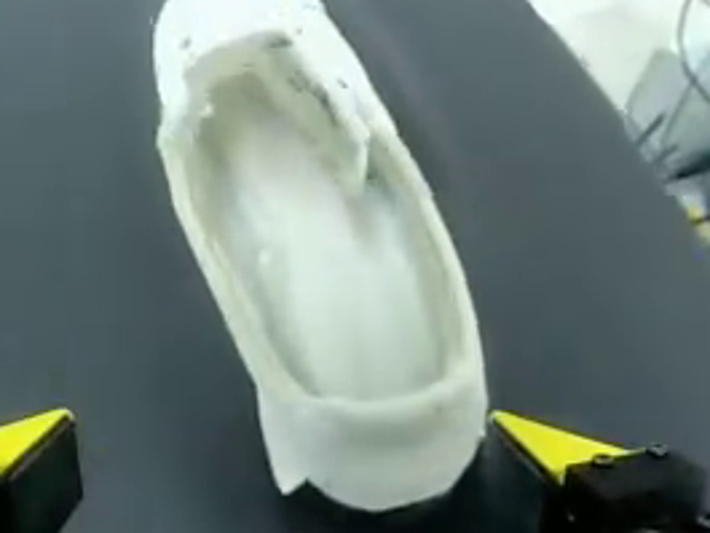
Question: Compute the depth of the surface at (641, 100) in camera coordinates.
[a] 39.9 inches
[b] 79.2 inches
[c] 20.1 inches
Answer: a

Question: Give an estimate of the distance between the surface at (22, 255) and the surface at (649, 127).
[a] 43.0 inches
[b] 87.5 inches
Answer: a

Question: Estimate depth: the surface at (649, 127).
[a] 39.3 inches
[b] 13.0 inches
[c] 68.2 inches
[d] 22.6 inches
Answer: a

Question: Depth of the surface at (89, 510) from the viewer?
[a] 9.0 inches
[b] 17.0 inches
[c] 32.3 inches
Answer: a

Question: Going by depth from the camera, is the surface at (151, 44) the nearer one relative to the surface at (221, 328)?
[a] Yes
[b] No
Answer: b

Question: how far apart the surface at (151, 44) and the surface at (221, 328)
[a] 7.8 inches
[b] 15.1 inches
Answer: a

Question: the depth at the surface at (22, 255)?
[a] 6.0 inches
[b] 19.6 inches
[c] 35.5 inches
[d] 10.8 inches
Answer: d

